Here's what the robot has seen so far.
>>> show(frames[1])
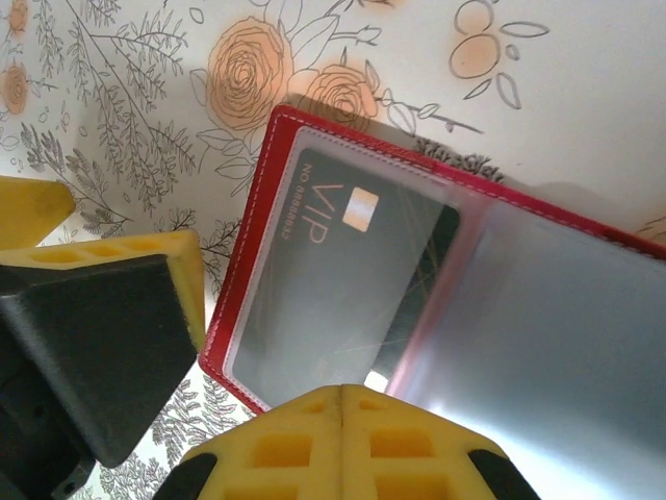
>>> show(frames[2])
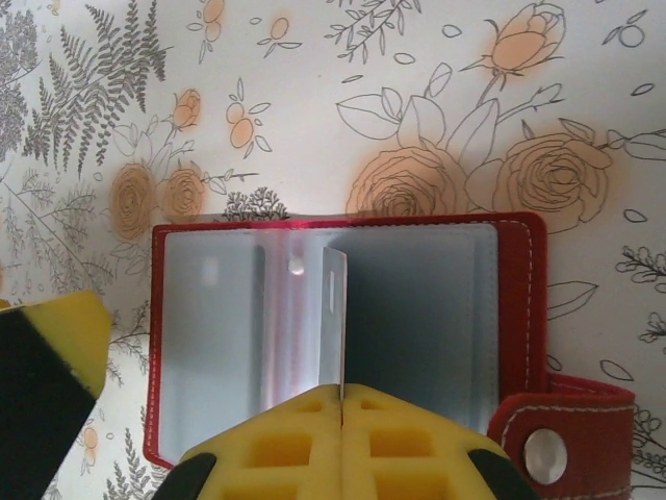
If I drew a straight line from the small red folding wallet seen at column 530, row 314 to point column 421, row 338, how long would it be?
2.9 cm or so.

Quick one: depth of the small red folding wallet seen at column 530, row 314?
Depth: 10.3 cm.

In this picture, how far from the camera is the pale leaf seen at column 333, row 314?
The pale leaf seen at column 333, row 314 sits about 12.5 cm away.

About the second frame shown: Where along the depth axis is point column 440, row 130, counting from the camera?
Point column 440, row 130 sits about 12.1 cm away.

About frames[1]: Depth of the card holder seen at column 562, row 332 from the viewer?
It's 9.8 cm away.

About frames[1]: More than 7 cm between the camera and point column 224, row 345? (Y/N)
Y

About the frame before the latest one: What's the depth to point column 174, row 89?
Somewhere near 16.5 cm.

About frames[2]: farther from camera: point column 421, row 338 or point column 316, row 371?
Point column 316, row 371 lies farther out.

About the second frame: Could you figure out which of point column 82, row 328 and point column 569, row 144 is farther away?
Point column 82, row 328 is deeper.

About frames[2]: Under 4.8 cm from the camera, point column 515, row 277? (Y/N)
N

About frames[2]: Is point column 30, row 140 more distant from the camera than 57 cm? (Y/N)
N

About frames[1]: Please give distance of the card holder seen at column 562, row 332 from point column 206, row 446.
I'd say 8.4 cm.

